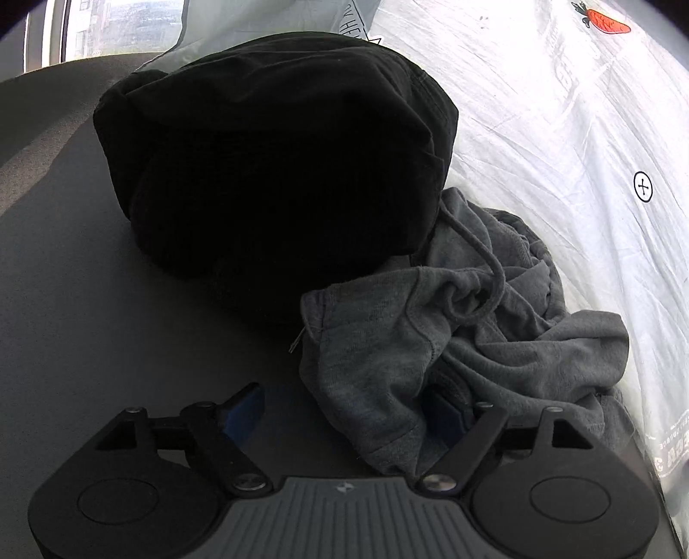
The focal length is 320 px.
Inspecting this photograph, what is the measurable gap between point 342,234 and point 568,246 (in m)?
0.268

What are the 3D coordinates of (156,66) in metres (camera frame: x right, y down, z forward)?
(-0.241, -0.321, 0.271)

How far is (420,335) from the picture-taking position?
0.153 meters

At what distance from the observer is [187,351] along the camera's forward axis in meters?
0.205

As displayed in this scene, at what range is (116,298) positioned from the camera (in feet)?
0.666

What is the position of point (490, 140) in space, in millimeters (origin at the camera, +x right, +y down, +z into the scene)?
(158, -187, 286)

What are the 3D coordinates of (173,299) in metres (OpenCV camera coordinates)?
(-0.128, -0.011, 0.221)

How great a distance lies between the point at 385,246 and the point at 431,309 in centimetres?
4.0

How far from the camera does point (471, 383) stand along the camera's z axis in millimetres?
149

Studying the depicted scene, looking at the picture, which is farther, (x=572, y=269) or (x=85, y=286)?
(x=572, y=269)

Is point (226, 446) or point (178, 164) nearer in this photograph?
point (226, 446)

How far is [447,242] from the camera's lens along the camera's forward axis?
191 mm

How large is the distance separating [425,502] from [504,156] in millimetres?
344

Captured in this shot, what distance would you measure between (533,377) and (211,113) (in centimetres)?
21.2

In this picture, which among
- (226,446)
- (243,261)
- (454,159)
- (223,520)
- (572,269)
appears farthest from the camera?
(454,159)

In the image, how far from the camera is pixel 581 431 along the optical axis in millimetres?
72

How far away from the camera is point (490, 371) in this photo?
155 mm

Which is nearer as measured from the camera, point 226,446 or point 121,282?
point 226,446

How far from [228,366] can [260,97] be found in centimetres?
16.7

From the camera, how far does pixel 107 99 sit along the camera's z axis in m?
0.121

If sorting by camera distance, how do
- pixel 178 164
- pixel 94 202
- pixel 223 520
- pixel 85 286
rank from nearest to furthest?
pixel 223 520
pixel 178 164
pixel 85 286
pixel 94 202

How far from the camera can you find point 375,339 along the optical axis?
15.5cm
